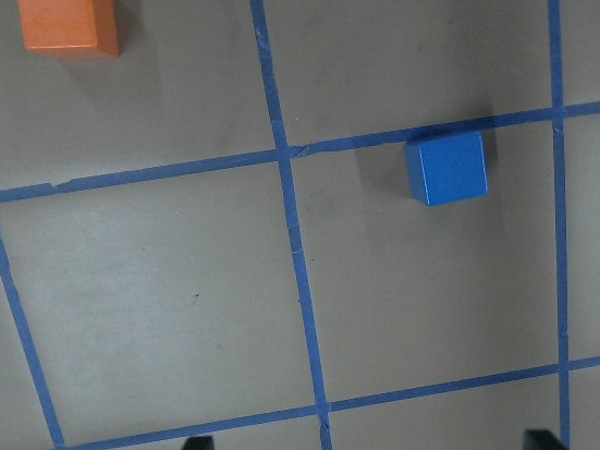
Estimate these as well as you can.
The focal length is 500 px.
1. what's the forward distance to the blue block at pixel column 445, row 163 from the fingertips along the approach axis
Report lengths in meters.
approximately 0.233 m
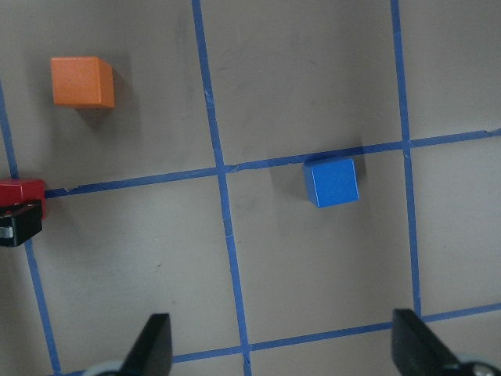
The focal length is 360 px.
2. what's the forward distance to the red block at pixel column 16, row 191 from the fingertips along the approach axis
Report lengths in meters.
approximately 0.234 m
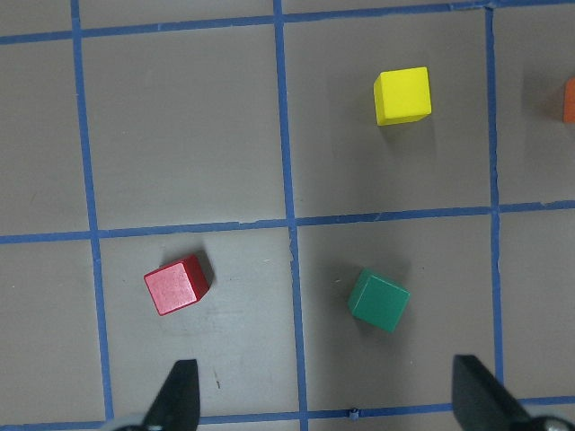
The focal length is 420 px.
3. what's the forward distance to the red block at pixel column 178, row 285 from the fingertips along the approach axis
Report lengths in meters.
approximately 0.292 m
